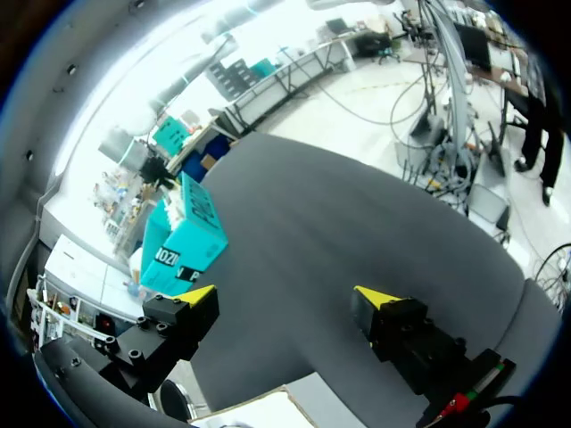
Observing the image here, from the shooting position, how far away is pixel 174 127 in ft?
6.98

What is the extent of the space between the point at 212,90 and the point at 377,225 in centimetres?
318.6

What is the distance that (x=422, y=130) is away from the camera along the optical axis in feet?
2.72

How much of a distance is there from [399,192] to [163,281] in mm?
652

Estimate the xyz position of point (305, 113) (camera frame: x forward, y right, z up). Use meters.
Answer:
(2.458, 0.288, 1.543)

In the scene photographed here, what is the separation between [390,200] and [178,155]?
102.57 inches

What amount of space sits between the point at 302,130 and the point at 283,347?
7.812 ft

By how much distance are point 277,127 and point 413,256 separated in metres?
2.83

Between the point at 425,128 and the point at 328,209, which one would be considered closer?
the point at 328,209

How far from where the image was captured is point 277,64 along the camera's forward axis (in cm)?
230.1

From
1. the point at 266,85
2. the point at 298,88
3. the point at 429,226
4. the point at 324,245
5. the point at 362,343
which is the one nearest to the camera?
the point at 362,343

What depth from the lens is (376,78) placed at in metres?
2.11

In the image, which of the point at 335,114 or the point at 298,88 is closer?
the point at 335,114

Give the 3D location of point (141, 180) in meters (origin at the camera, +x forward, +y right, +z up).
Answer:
(2.426, -2.417, 0.637)

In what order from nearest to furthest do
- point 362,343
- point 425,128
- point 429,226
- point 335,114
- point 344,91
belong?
point 362,343 → point 429,226 → point 425,128 → point 335,114 → point 344,91

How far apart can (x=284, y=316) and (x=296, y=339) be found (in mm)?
52

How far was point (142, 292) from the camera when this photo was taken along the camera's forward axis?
218.9 cm

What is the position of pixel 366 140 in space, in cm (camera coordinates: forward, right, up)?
(155.9, 75.8, 73.9)

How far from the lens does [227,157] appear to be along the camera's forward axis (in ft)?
3.01

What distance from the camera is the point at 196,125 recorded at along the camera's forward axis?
2493 millimetres

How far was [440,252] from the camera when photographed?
0.23 metres

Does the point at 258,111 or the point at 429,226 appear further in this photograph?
the point at 258,111

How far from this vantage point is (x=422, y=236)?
263mm
